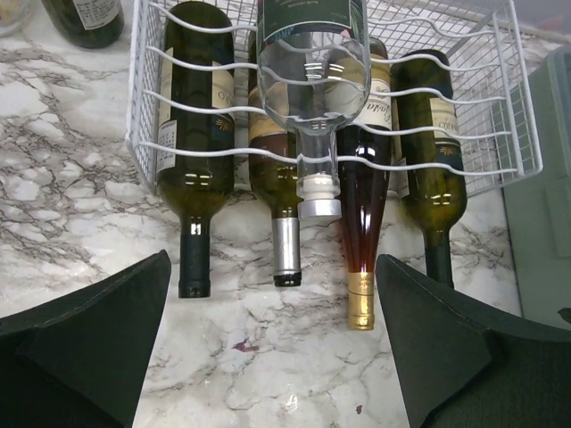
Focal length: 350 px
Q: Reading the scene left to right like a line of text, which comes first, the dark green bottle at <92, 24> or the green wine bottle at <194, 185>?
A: The dark green bottle.
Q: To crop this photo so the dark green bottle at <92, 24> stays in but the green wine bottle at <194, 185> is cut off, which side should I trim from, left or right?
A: Right.
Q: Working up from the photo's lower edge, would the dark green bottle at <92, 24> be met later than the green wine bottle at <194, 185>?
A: Yes.
